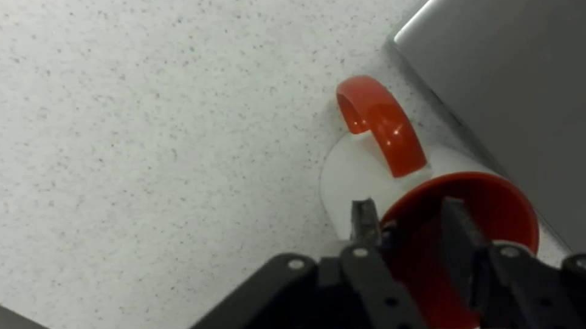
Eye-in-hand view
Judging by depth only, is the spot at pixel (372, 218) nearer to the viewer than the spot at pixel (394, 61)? Yes.
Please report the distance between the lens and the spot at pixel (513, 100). It's about 25.1 centimetres away.
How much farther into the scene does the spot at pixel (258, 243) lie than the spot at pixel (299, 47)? 3.7 centimetres behind.
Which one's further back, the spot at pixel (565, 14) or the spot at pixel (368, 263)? The spot at pixel (565, 14) is the more distant one.
